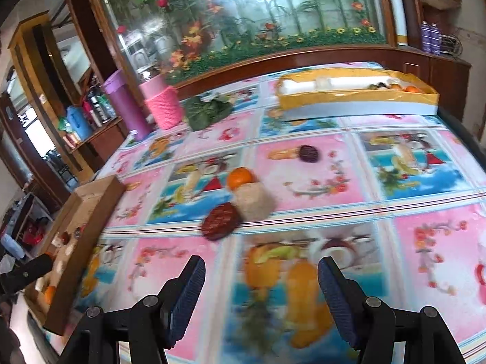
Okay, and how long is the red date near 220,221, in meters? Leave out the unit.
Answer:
0.043
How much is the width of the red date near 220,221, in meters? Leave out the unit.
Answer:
0.028
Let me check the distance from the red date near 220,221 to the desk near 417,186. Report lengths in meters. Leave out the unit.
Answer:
0.208
